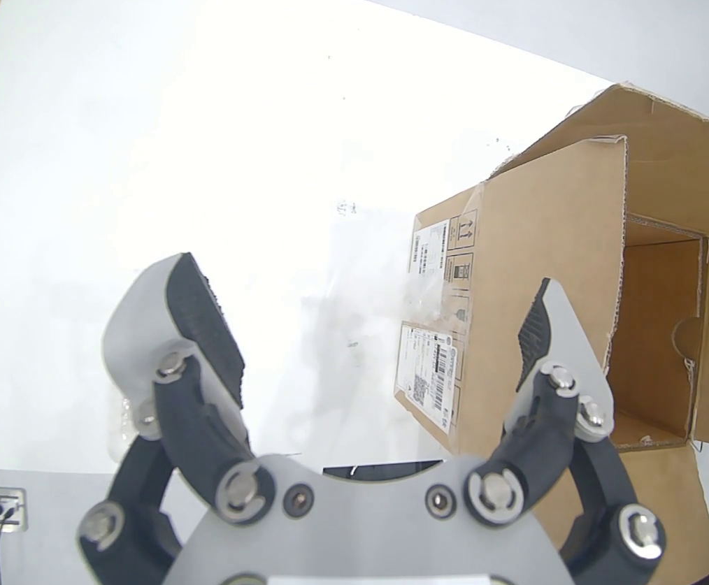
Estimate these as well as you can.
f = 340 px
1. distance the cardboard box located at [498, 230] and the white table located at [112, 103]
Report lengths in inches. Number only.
16.4
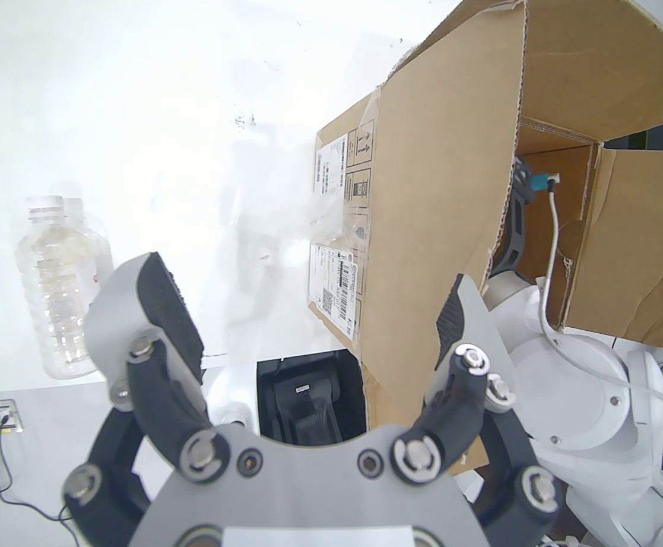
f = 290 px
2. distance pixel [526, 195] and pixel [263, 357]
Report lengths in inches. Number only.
14.2
